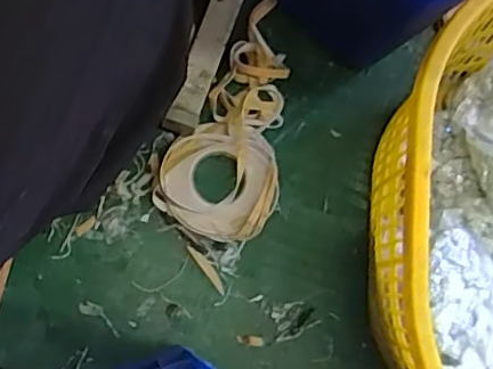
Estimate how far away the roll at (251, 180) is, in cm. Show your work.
Endpoints: (155, 188), (278, 188)
Real size: about 17.8 cm
Apparent size = 278 - 155 = 123 px
Focal length: about 650 px
Distance = focal length * real size / apparent size = 650 * 17.8 / 123 = 94.1 cm
